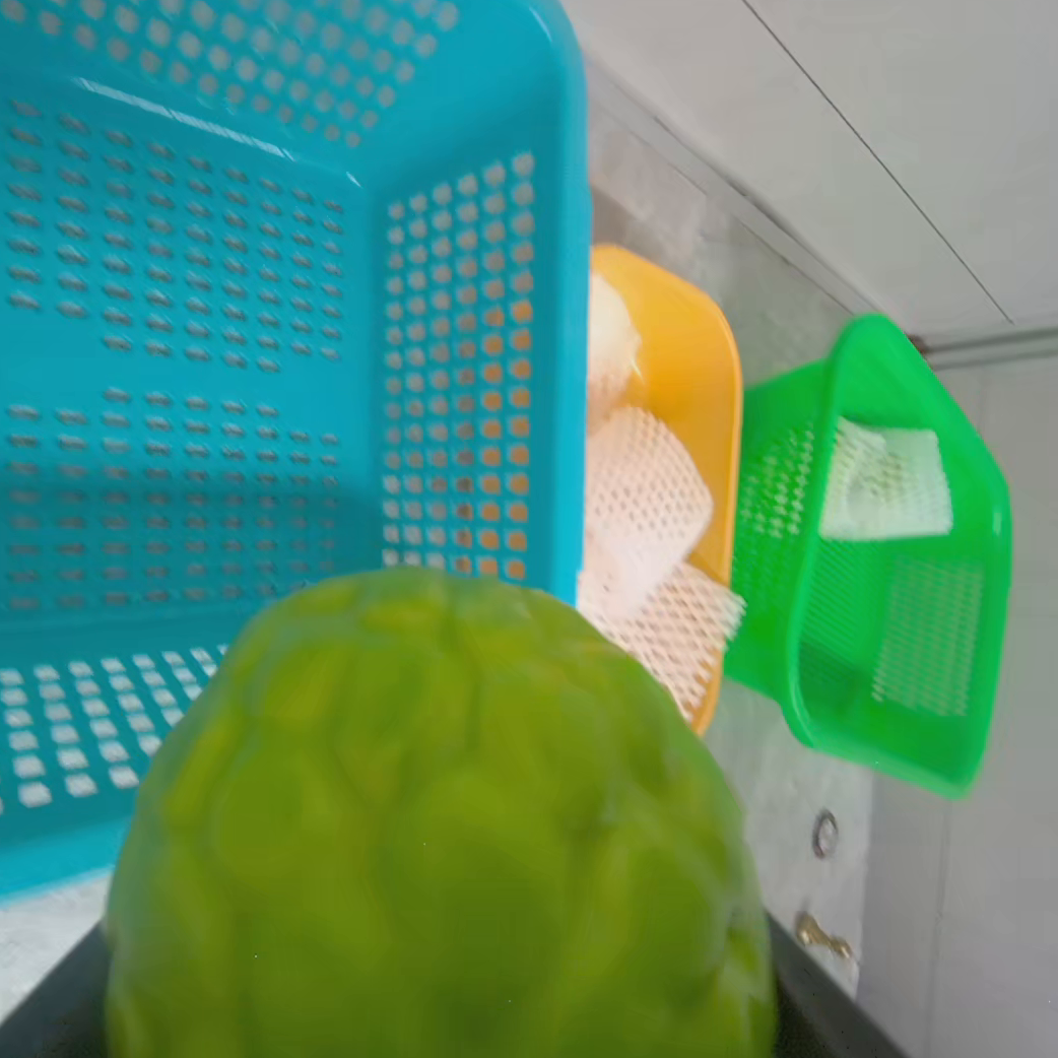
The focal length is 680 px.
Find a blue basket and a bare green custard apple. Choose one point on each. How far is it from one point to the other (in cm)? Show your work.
Blue basket: at (41, 215), depth ≈ 23.4 cm
Bare green custard apple: at (434, 883), depth ≈ 5.6 cm
Difference across the image ≈ 18.4 cm
Depth difference = 23.4 - 5.6 = 17.8 cm
Total distance = √(difference across the image² + depth difference²) = √(18.4² + 17.8²) = 25.6 cm
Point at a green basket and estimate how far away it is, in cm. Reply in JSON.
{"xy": [873, 630], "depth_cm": 64.8}
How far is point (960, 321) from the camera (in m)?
0.671
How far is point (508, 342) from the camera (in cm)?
26.8
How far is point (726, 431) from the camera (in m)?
0.395
